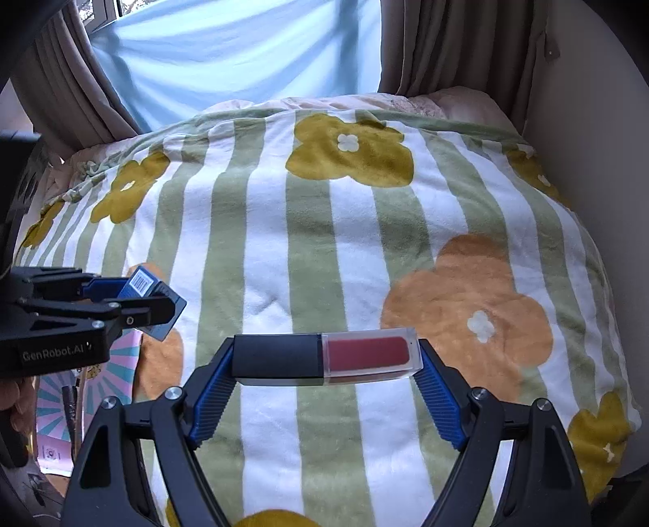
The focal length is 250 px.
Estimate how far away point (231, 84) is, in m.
0.698
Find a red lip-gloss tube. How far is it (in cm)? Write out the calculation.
Position in the image: (309, 359)
Edges: (325, 333), (327, 384)
Size in the image = √((327 - 325)² + (384 - 333)²) = 51 px
Physical size ≈ 2.2 cm
Distance from the camera = focal length · physical size / size in the image = 250 · 2.2 / 51 = 10.8 cm
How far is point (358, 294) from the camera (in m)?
0.335
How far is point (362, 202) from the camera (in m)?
0.367
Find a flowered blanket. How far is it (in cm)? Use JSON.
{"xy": [280, 220], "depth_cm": 38.1}
